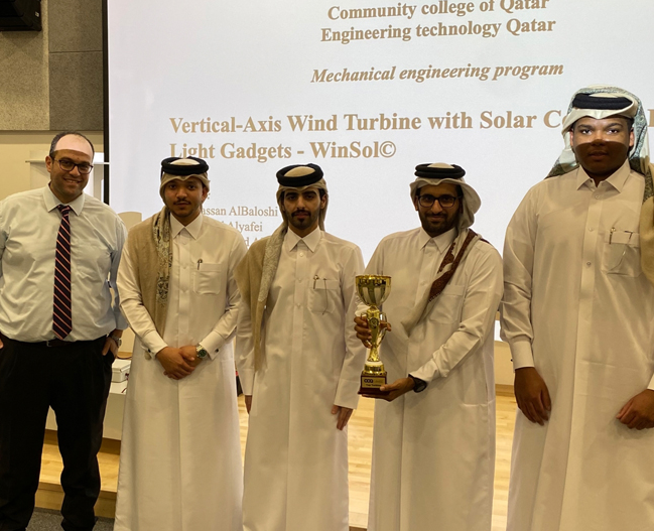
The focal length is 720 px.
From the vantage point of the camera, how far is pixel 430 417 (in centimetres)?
241

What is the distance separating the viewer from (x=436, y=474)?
7.89ft

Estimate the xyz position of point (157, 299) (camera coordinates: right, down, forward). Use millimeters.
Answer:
(-664, 134, 2768)

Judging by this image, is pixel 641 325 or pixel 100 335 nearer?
pixel 641 325

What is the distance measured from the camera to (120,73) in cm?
541

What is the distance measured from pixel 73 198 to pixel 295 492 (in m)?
1.48

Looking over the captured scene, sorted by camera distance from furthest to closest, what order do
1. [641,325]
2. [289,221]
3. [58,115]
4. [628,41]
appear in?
[58,115] → [628,41] → [289,221] → [641,325]

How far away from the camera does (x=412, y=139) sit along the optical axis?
4752mm

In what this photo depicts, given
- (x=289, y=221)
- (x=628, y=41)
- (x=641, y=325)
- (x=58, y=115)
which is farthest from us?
(x=58, y=115)

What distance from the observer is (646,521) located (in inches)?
88.0

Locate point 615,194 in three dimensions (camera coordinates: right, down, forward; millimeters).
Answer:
(867, -212, 2234)

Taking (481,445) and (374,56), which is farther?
(374,56)

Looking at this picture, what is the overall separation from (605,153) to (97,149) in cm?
498

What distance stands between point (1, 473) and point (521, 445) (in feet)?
6.73

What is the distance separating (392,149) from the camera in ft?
15.7

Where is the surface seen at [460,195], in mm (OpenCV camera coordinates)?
(433, -227, 2387)

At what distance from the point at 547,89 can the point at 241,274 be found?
2.73 meters

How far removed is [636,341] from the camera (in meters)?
2.22

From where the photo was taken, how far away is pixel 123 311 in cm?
279

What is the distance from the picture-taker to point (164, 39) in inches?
206

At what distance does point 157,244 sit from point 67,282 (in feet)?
1.35

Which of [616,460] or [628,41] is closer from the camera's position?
[616,460]

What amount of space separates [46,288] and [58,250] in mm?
163
